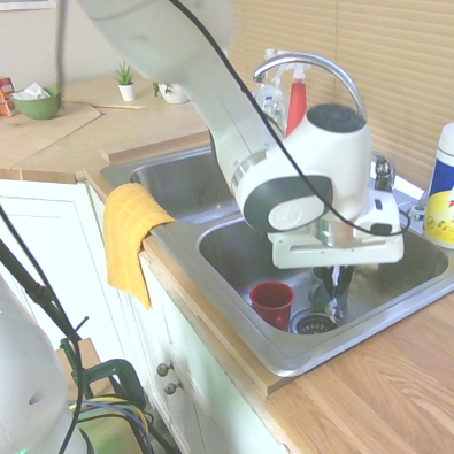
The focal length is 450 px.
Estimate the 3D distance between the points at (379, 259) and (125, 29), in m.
0.46
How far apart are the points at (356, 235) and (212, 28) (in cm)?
32.4
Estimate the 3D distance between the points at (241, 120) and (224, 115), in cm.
2.4
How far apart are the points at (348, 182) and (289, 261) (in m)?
0.19
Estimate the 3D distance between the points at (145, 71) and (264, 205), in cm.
18.4
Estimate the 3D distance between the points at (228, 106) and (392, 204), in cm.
25.5
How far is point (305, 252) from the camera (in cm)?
66.7
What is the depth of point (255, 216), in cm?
51.8
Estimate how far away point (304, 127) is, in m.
0.50
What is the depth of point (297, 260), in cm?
68.1
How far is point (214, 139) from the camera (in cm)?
57.4
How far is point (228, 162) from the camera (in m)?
0.55
